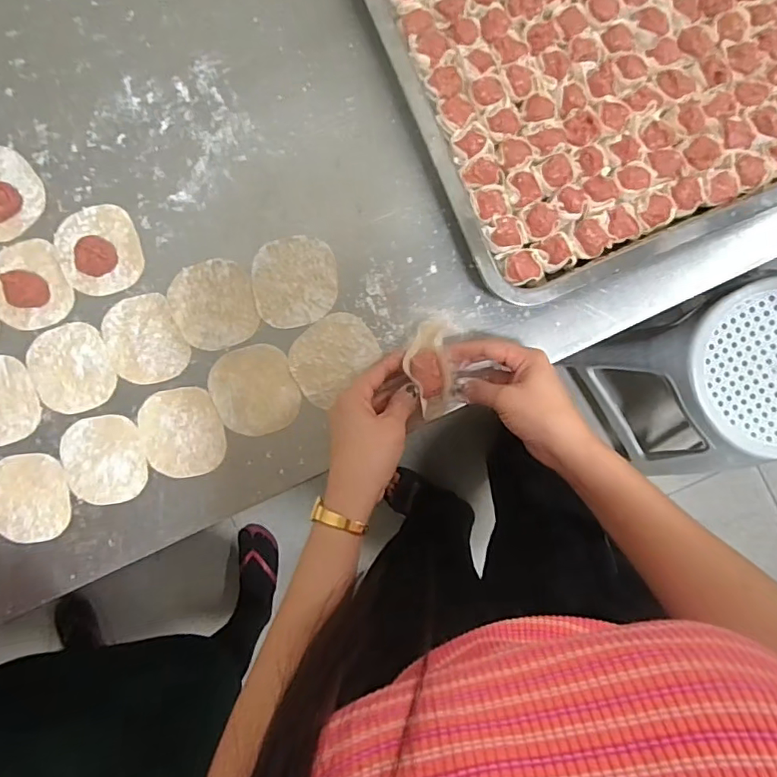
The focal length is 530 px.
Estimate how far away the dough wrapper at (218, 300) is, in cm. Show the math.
Opposite edges: (198, 263), (227, 350)
Physical span ≈ 8.5 cm
Span in pixels = √((227 - 198)² + (350 - 263)²) = 92 px
Distance = focal length × physical span / span in pixels = 530 × 8.5 / 92 = 49.0 cm
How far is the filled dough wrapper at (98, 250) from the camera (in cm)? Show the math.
Opposite edges: (100, 205), (100, 297)
Physical span ≈ 8.5 cm
Span in pixels = 297 - 205 = 92 px
Distance = focal length × physical span / span in pixels = 530 × 8.5 / 92 = 49.0 cm
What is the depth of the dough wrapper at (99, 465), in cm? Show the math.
Opposite edges: (103, 415), (102, 506)
Physical span ≈ 8.5 cm
Span in pixels = √((103 - 102)² + (506 - 415)²) = 91 px
Distance = focal length × physical span / span in pixels = 530 × 8.5 / 91 = 49.5 cm
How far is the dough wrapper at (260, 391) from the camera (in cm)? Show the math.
Opposite edges: (237, 348), (272, 433)
Physical span ≈ 8.5 cm
Span in pixels = √((272 - 237)² + (433 - 348)²) = 92 px
Distance = focal length × physical span / span in pixels = 530 × 8.5 / 92 = 49.0 cm
